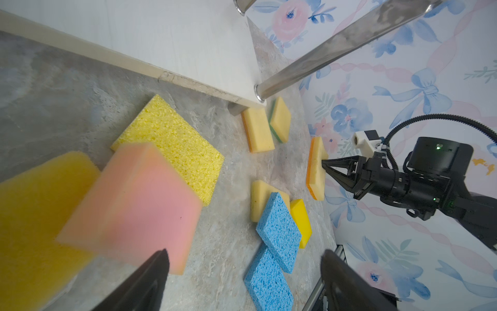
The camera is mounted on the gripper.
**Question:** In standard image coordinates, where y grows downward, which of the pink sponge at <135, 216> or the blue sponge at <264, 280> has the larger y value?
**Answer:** The blue sponge.

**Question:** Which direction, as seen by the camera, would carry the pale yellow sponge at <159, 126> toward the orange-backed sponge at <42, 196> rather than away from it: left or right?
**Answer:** Left.

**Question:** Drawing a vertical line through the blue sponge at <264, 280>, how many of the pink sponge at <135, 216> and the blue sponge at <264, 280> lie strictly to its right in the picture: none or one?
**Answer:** None.

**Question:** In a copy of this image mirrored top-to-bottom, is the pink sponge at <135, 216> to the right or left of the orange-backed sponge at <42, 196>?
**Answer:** Right.

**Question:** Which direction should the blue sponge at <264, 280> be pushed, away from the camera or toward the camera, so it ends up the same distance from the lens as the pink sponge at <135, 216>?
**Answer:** Toward the camera.

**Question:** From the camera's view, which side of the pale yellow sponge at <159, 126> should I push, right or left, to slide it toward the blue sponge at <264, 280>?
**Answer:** Left.

